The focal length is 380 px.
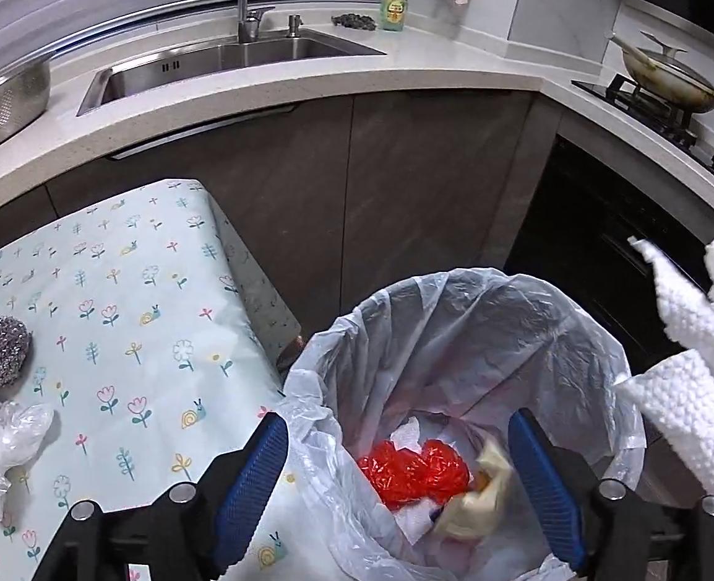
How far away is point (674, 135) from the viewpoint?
626 mm

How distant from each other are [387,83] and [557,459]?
638 millimetres

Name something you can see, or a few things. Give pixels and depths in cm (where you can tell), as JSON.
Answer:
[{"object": "pale green floral tablecloth", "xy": [134, 295], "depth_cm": 28.1}, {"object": "yellow-and-blue foil snack wrapper", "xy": [477, 498]}, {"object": "translucent white plastic bag", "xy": [456, 307], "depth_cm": 31.5}, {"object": "metal colander", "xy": [2, 109]}, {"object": "red mesh net", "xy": [412, 468]}, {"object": "L-shaped white stone kitchen worktop", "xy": [331, 84], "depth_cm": 53.4}]

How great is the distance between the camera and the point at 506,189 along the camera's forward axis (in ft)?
3.27

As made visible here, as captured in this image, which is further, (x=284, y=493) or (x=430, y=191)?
(x=430, y=191)

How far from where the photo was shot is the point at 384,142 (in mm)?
685

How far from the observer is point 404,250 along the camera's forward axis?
37.78 inches

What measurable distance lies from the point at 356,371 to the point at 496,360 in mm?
148

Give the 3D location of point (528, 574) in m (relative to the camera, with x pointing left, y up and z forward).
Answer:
(-0.095, -0.163, 0.157)

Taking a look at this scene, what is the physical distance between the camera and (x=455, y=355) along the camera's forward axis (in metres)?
0.37

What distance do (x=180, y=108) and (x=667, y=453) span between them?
1.37 m

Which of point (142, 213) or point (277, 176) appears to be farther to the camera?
point (277, 176)

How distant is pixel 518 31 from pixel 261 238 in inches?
32.82

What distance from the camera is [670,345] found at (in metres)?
0.68

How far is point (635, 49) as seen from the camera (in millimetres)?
556

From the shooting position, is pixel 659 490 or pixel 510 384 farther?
pixel 659 490

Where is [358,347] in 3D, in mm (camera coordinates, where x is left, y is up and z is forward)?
(-1, -43, 288)

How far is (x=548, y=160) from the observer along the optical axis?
0.84 m
